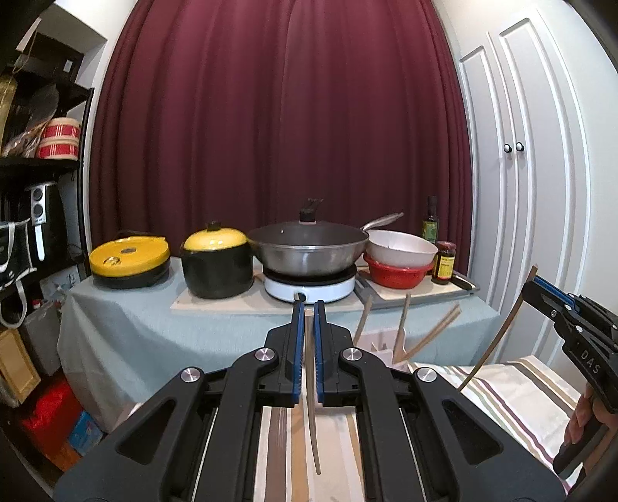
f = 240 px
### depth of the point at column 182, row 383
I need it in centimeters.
It's about 5.9 centimeters away.

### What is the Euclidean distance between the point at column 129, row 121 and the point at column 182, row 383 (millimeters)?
They're about 1218 millimeters apart.

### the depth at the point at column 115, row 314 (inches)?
Maybe 18.0 inches.

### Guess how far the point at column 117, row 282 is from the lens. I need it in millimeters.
501 millimeters, roughly.

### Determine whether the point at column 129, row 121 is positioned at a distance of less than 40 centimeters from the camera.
No.

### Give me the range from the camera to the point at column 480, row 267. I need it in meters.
About 0.871 meters.

